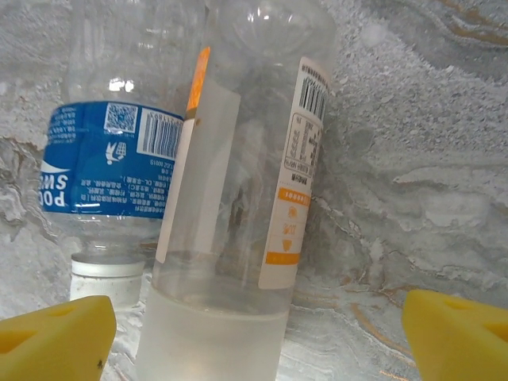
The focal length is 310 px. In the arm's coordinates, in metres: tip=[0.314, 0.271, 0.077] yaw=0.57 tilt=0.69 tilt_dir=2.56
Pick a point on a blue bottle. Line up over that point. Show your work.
Blue bottle: pixel (111, 159)
Spot straight below the gripper: (273, 299)
Gap right in the picture: about -0.059 m
Gap up in the picture: about 0.053 m
Picture right, in the arm's axes = (cos(yaw), sin(yaw)) = (cos(0.57), sin(0.57)) = (0.842, 0.540)
Picture up, in the arm's axes = (-sin(yaw), cos(yaw)) = (-0.540, 0.842)
Move = gap right * picture right + gap up * picture up = -0.059 * (0.842, 0.540) + 0.053 * (-0.540, 0.842) = (-0.078, 0.013) m
New position = tip + move = (0.314, 0.271) + (-0.078, 0.013) = (0.236, 0.284) m
Length of the move = sqrt((-0.078)^2 + 0.013^2) = 0.079 m
Lined up to begin with (within 0.02 m)? 0.079 >= 0.02, so no
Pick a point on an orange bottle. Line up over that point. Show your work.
Orange bottle: pixel (239, 238)
Spot straight below the gripper: (273, 299)
Gap right in the picture: about -0.009 m
Gap up in the picture: about 0.021 m
Picture right, in the arm's axes = (cos(yaw), sin(yaw)) = (cos(0.57), sin(0.57)) = (0.842, 0.540)
Picture up, in the arm's axes = (-sin(yaw), cos(yaw)) = (-0.540, 0.842)
Move = gap right * picture right + gap up * picture up = -0.009 * (0.842, 0.540) + 0.021 * (-0.540, 0.842) = (-0.019, 0.013) m
New position = tip + move = (0.314, 0.271) + (-0.019, 0.013) = (0.295, 0.284) m
Length of the move = sqrt((-0.019)^2 + 0.013^2) = 0.023 m
Lined up to begin with (within 0.02 m)? 0.023 >= 0.02, so no
